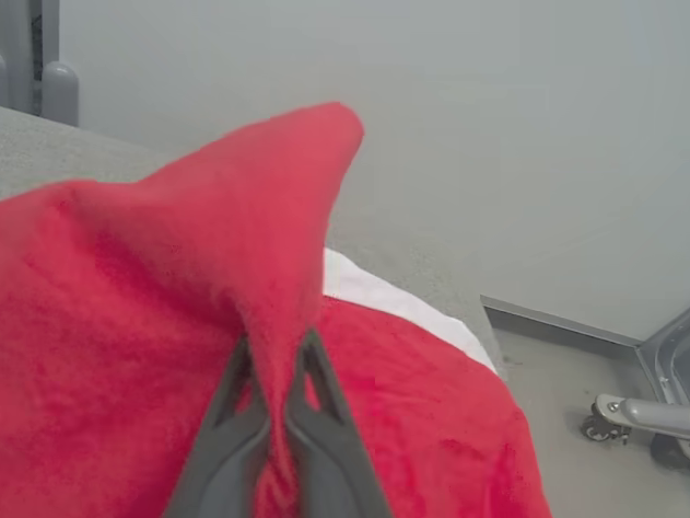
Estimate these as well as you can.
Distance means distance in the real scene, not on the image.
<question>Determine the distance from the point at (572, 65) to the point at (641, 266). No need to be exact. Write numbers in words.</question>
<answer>Thirty-four centimetres</answer>
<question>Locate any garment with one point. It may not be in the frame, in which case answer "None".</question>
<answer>(30, 381)</answer>
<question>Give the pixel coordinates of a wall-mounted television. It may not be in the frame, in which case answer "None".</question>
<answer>None</answer>
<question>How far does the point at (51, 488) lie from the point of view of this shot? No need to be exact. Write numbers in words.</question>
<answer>Twelve centimetres</answer>
